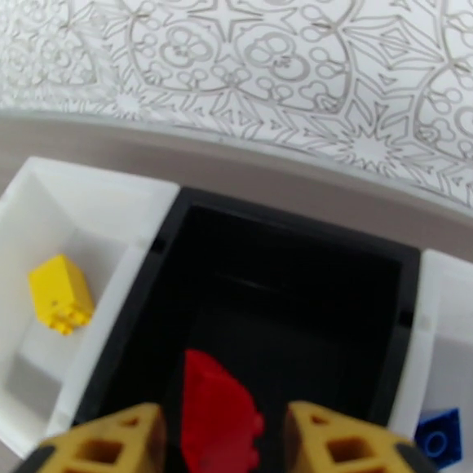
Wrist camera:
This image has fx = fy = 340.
1. To give the red lego at (225, 467) more sideways clearance from the yellow lego at (64, 307), which way should the red lego at (225, 467) be slid in the image, left or right?
[A] left
[B] right
[B]
2. Is `depth(the yellow lego at (64, 307)) - depth(the red lego at (225, 467))` positive or negative?
[A] positive
[B] negative
[A]
3. Which edge of the photo, right or left, is the yellow lego at (64, 307) nearer to?
[A] right
[B] left
[B]
4. In pixel coordinates where y counts downward from the top row, which of the yellow lego at (64, 307) or the red lego at (225, 467) has the smaller y value?
[A] the red lego
[B] the yellow lego
[B]
